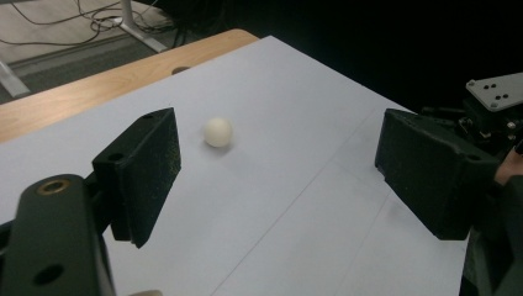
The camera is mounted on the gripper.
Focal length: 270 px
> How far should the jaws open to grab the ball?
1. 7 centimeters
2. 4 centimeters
2
